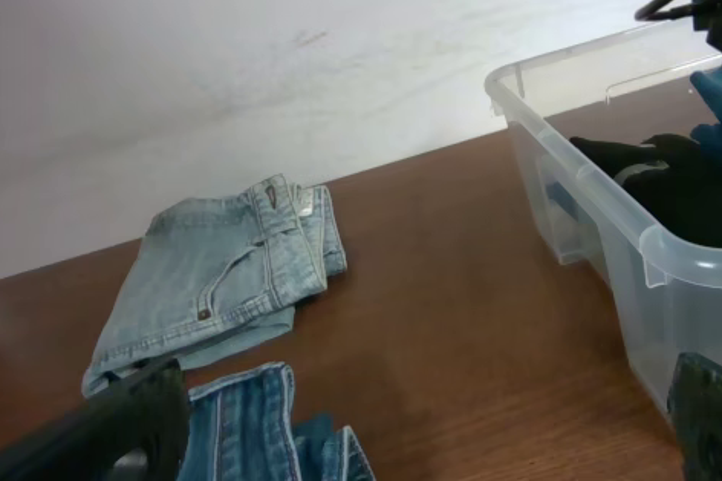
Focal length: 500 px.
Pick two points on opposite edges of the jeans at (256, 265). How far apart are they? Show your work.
Actual size ~ 19.6 cm
Edge pixels: (115, 303), (340, 244)
Apparent size = sqrt((340 - 115)**2 + (303 - 244)**2) = 233 px
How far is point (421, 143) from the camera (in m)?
0.631
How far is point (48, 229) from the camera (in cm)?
61.8
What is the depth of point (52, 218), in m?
0.612
